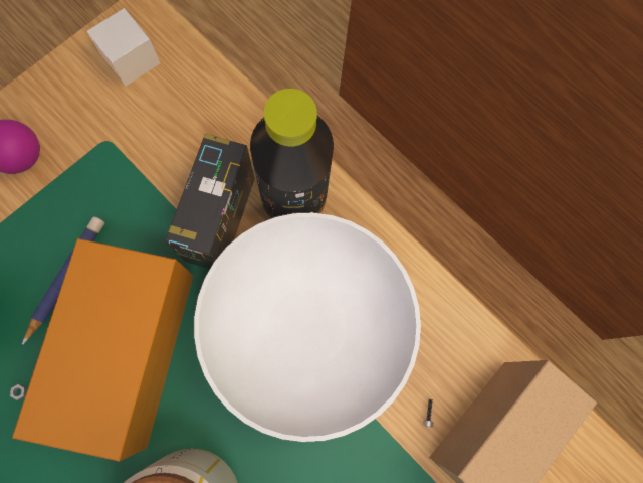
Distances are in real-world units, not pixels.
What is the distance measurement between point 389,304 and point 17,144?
1.008 ft

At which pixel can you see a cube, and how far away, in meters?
(124, 46), 0.435 meters

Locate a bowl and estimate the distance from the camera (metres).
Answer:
(306, 327), 0.418 metres

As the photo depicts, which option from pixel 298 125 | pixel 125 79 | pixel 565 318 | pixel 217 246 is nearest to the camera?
pixel 298 125

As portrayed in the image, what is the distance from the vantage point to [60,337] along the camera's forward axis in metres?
0.351

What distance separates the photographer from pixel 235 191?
15.33 inches

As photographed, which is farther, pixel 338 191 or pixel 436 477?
pixel 338 191

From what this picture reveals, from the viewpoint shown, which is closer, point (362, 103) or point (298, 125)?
point (298, 125)

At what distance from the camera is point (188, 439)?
399 mm

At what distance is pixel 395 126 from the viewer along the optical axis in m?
1.066

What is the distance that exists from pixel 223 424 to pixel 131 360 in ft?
0.309

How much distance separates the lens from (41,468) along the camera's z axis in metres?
0.391

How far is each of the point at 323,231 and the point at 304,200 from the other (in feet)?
0.110

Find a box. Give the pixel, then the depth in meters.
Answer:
(212,201), 0.371 meters

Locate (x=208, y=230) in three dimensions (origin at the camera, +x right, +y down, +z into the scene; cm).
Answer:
(-7.7, -0.7, 36.6)

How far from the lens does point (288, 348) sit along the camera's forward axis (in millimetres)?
414

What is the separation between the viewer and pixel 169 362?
0.409 metres

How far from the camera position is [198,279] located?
428 mm

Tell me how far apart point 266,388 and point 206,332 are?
0.063m

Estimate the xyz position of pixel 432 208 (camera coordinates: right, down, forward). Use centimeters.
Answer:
(22.8, -6.7, 110.7)
